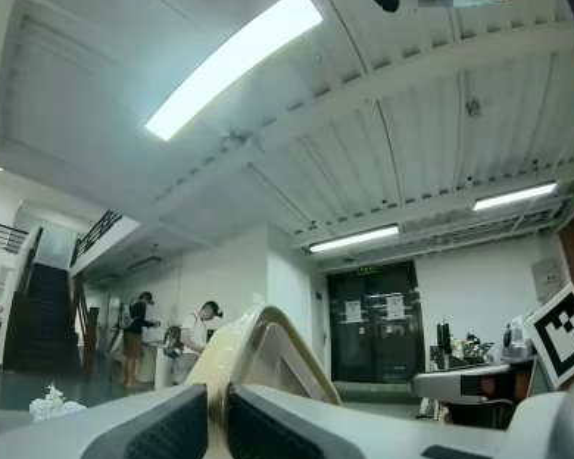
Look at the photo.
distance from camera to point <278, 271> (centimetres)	344.5
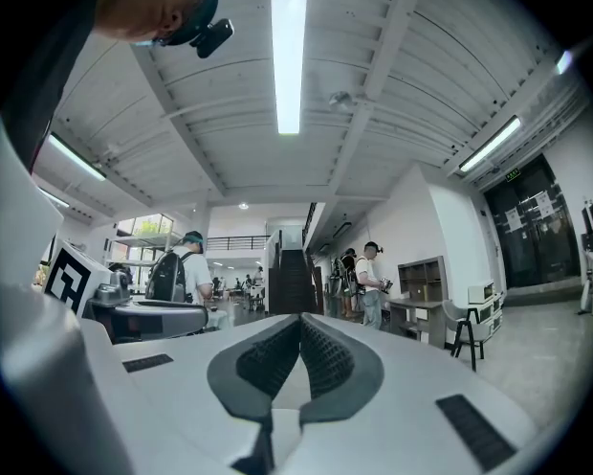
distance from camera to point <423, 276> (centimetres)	180.8
